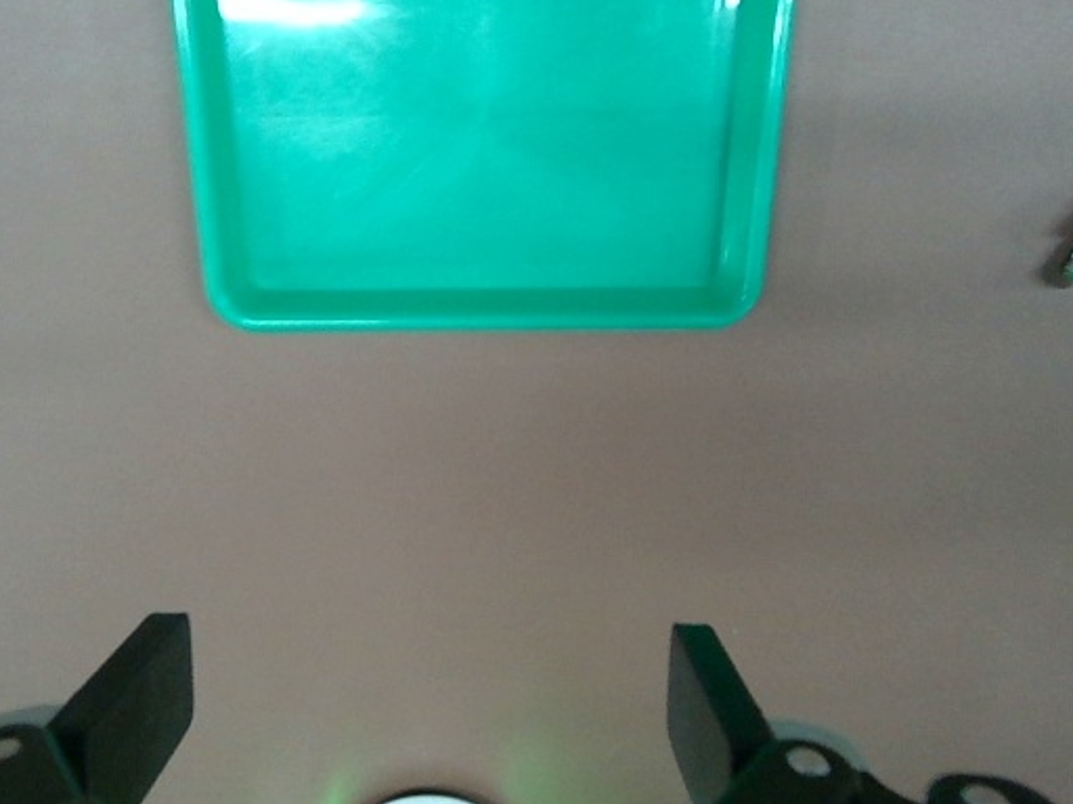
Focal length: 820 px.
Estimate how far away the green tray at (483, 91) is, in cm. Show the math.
Actual span ~ 33.7 cm
Opposite edges: (185, 96), (782, 96)
Span in the image = 782 - 185 = 597 px
Depth = focal length * actual span / span in the image = 820 * 33.7 / 597 = 46.3 cm
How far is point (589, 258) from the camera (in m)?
0.51
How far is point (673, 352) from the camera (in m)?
0.54
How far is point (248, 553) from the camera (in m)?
0.58
